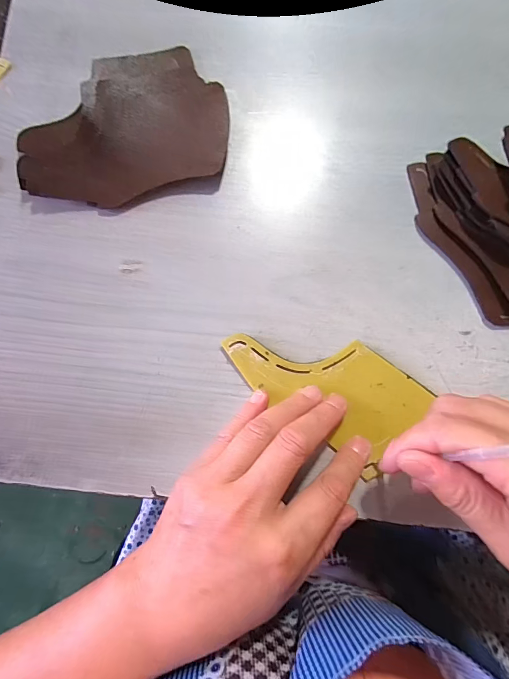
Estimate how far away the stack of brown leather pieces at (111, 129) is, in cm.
25.6
